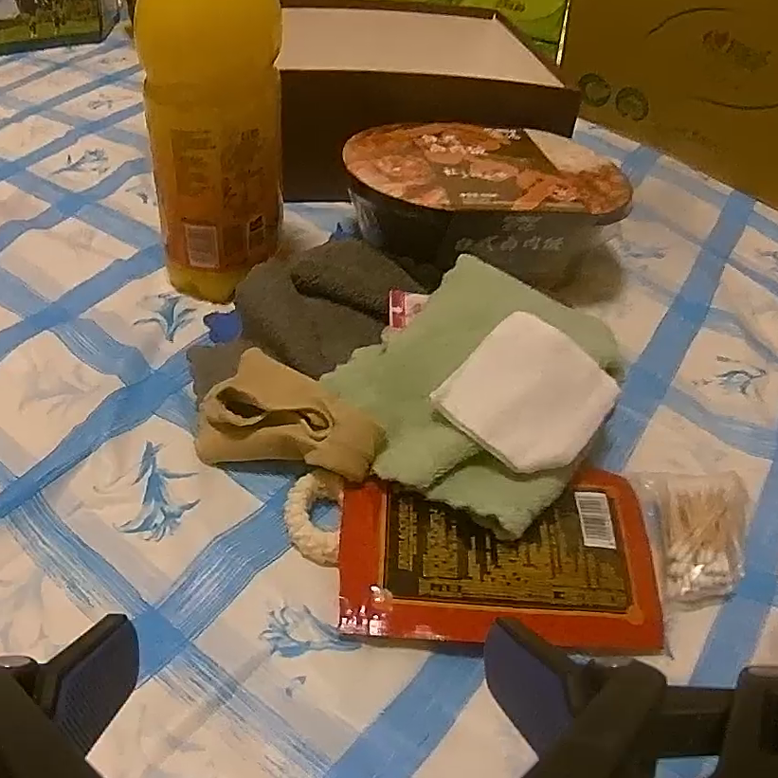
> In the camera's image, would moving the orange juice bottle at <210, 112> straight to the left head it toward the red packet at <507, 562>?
No
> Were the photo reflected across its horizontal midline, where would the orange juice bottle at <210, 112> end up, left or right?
Left
